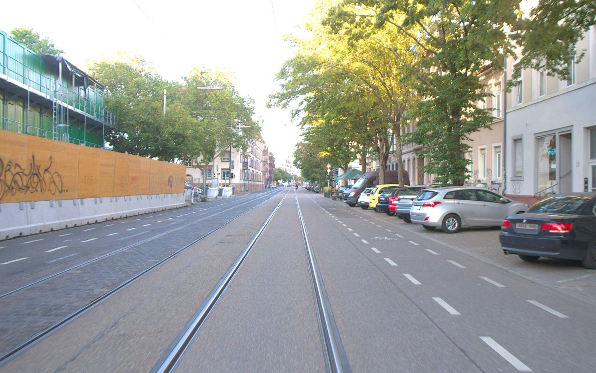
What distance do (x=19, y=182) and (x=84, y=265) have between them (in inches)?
296

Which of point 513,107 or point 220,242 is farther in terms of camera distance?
point 513,107

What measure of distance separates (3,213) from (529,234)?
45.5 ft

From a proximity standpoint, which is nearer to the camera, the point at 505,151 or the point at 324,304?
the point at 324,304

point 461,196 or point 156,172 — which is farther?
point 156,172

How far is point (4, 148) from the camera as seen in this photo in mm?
15181

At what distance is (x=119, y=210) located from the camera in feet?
82.6

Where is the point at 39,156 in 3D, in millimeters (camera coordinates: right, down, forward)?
(-8446, -930, 17412)

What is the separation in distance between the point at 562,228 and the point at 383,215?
18897 mm

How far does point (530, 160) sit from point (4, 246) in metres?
21.2

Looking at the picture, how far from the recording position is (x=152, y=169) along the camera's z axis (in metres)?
31.1

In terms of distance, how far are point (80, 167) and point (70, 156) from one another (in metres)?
0.99

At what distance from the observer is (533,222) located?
999cm

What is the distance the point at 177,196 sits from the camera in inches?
1492

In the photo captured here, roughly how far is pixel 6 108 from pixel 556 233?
87.1 ft

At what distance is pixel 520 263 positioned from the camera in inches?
425

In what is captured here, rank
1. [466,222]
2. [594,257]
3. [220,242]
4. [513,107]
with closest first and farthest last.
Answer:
1. [594,257]
2. [220,242]
3. [466,222]
4. [513,107]

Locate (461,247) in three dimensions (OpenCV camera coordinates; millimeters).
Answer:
(4261, 1523, 13709)

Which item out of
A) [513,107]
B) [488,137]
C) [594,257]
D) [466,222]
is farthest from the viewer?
[488,137]

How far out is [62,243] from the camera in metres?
14.7

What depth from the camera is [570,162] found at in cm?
2144

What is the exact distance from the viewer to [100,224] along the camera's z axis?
2250 cm

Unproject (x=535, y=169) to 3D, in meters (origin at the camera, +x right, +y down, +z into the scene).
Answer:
(10.73, -0.72, 23.62)
